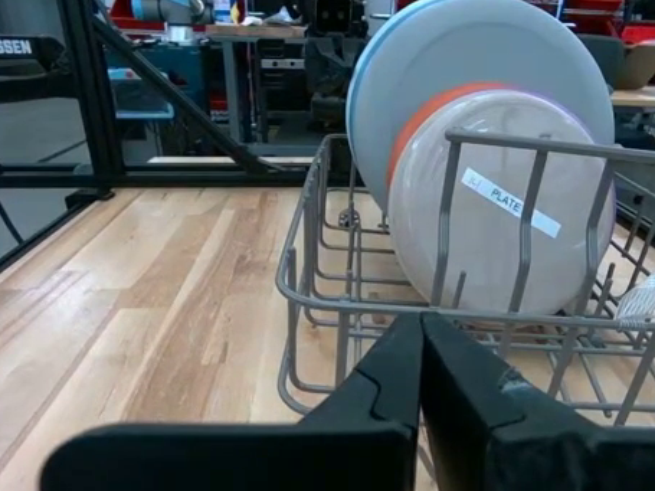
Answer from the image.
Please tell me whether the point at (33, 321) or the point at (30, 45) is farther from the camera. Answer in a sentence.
Of the point at (33, 321) and the point at (30, 45), the one sitting further away is the point at (30, 45).
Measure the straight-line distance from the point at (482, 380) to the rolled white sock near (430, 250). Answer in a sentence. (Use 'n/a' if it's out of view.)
n/a
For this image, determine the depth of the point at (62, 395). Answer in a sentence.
The estimated depth of the point at (62, 395) from the camera is 337 mm.
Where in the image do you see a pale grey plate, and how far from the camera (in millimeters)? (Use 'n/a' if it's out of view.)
(495, 222), 268 mm
